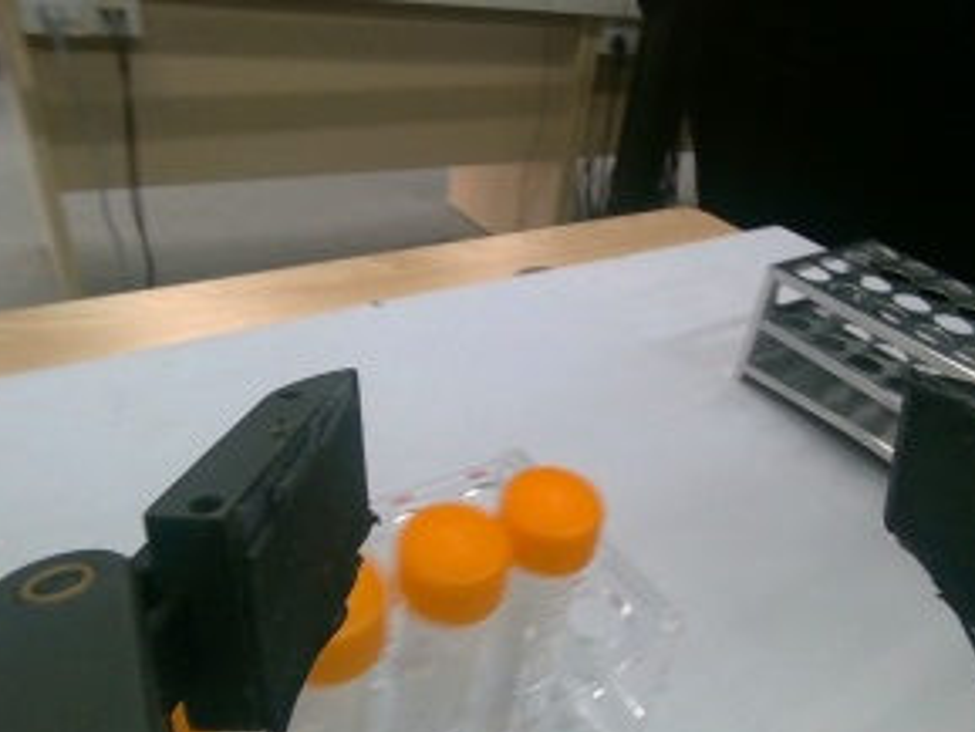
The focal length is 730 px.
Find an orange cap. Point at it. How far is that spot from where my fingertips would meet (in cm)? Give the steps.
Where the fingertips would meet: pixel (619, 446), depth ≈ 11.2 cm
Orange cap: pixel (457, 551), depth ≈ 12.8 cm
Ahead = object depth - fingertip depth = 12.8 - 11.2 = 1.6 cm
Right of the fingertips ≈ -2.7 cm
Down from the fingertips ≈ 1.9 cm
Distance = √(ahead² + right² + down²) = √(1.6² + (-2.7)² + 1.9²) = 3.7 cm
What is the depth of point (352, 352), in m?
0.392
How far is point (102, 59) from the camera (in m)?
1.233
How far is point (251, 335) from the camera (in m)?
0.392
